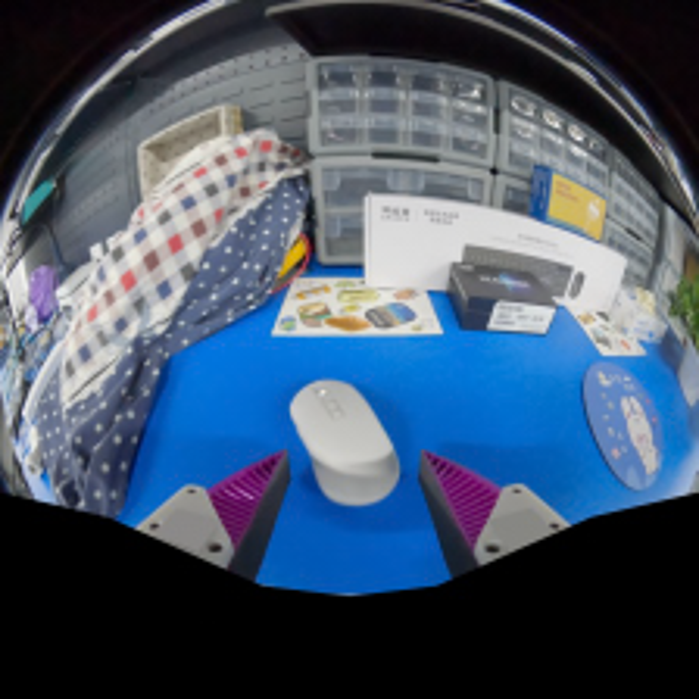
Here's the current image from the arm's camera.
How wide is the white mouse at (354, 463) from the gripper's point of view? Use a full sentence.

The white mouse at (354, 463) is roughly 5.3cm across.

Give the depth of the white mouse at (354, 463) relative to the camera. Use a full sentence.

The distance between the lens and the white mouse at (354, 463) is 17.8cm.

